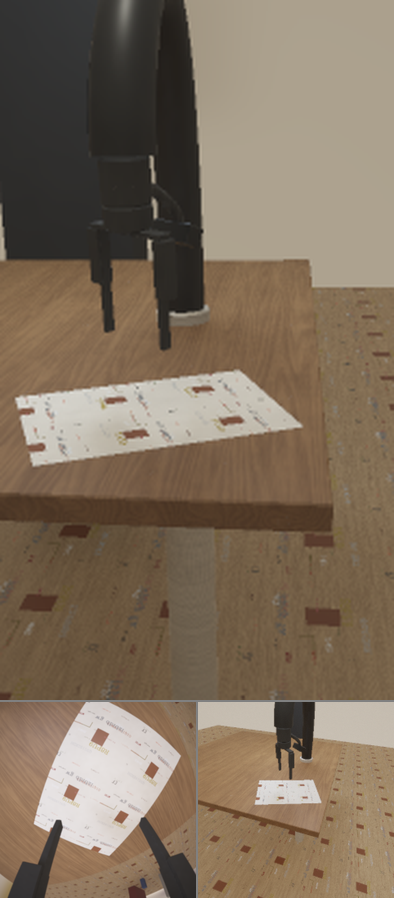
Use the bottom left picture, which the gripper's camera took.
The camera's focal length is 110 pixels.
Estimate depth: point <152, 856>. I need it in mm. roughly 1568 mm
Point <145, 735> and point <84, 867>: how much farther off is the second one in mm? roughly 131 mm
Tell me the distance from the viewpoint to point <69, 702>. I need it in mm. roughly 132 mm
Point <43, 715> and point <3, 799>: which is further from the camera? point <3, 799>
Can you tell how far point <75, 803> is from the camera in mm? roughly 205 mm
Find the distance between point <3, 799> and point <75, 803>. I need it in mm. roughly 192 mm
